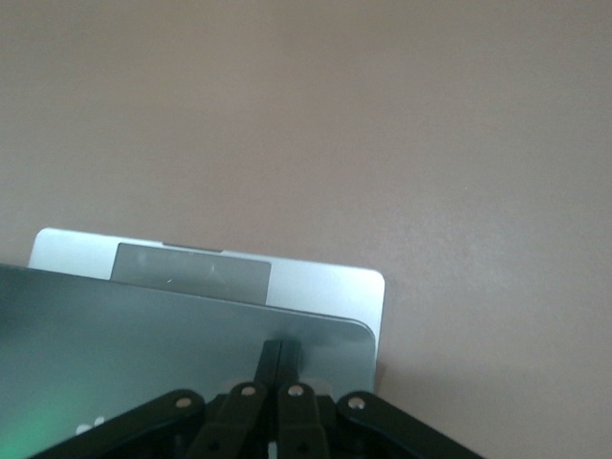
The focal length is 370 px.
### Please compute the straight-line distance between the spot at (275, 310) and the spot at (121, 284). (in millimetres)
My estimate is 81 mm.

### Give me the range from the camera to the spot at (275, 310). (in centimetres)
The depth is 17.8 cm.

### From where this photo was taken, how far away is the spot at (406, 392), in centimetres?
Roughly 24.8 cm from the viewpoint.

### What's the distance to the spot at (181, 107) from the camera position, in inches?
I'd say 13.2 in.

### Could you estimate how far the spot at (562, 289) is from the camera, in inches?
9.6 in.

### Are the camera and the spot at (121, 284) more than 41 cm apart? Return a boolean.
False

